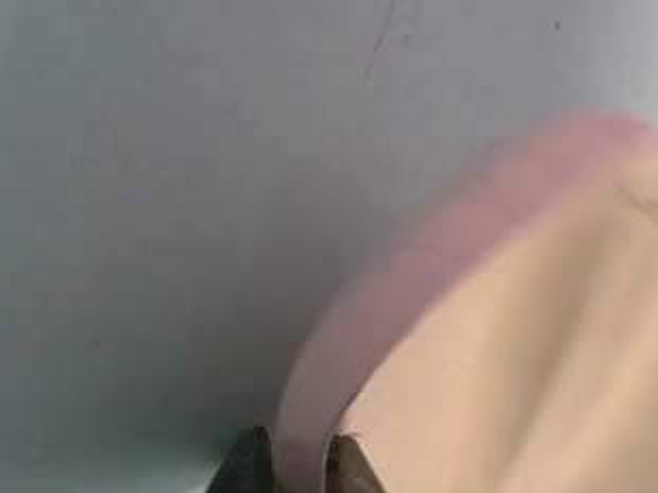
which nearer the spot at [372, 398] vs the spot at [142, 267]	The spot at [142, 267].
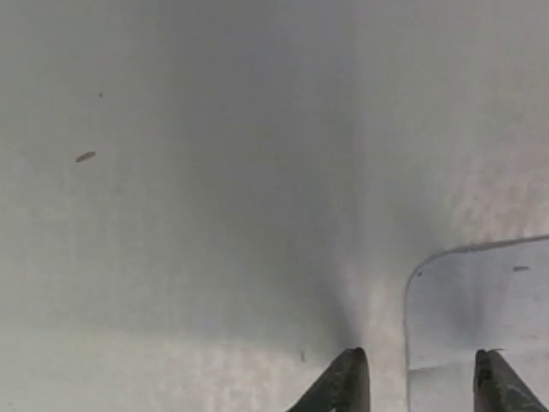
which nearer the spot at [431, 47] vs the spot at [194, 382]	The spot at [431, 47].
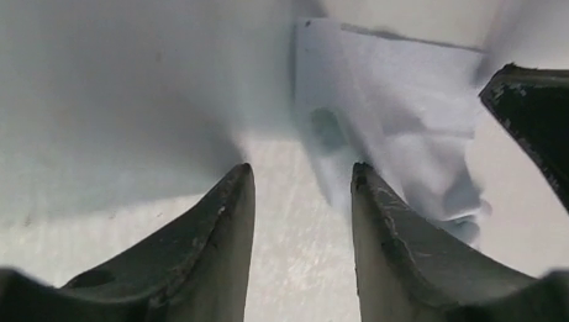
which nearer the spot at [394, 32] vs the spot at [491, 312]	The spot at [491, 312].
